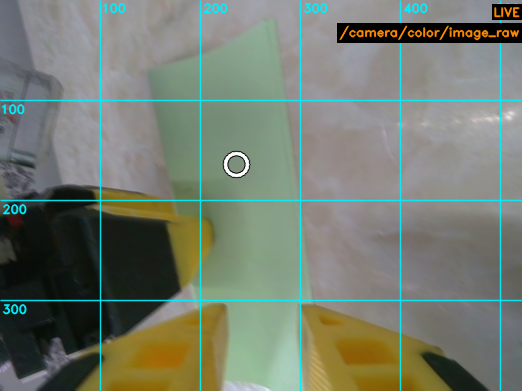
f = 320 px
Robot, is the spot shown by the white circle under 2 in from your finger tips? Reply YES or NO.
NO.
